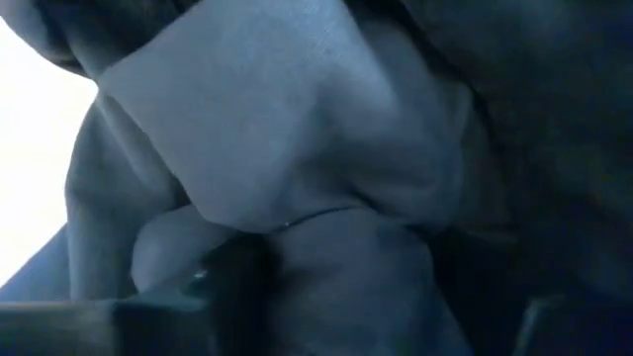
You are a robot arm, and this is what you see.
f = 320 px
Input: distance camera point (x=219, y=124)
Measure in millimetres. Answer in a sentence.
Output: I'd say 76 millimeters.
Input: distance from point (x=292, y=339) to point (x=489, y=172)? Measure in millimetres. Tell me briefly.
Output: Around 67 millimeters.
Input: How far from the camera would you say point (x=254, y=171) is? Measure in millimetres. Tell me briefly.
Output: Looks like 76 millimeters.
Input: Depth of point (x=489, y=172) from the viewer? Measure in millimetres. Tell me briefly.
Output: 85 millimeters, roughly.
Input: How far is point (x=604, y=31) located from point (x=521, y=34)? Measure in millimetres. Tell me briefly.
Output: Looks like 18 millimeters.
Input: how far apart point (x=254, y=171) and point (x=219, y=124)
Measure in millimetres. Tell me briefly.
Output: Best guess: 14 millimeters.
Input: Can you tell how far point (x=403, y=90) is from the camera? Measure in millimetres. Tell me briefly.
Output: Roughly 79 millimeters from the viewpoint.
